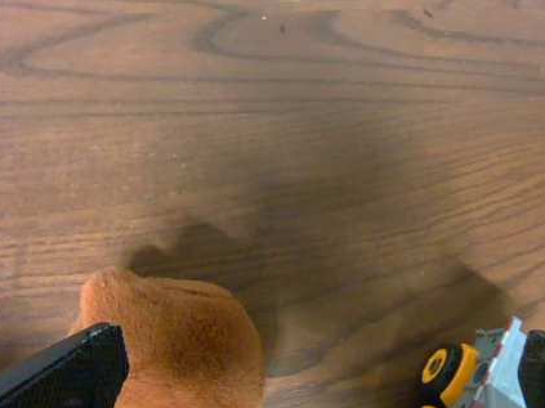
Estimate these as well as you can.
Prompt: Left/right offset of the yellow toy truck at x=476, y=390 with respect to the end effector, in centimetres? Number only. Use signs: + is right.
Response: 7.4

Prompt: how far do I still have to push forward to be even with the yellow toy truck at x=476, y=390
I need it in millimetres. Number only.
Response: 70

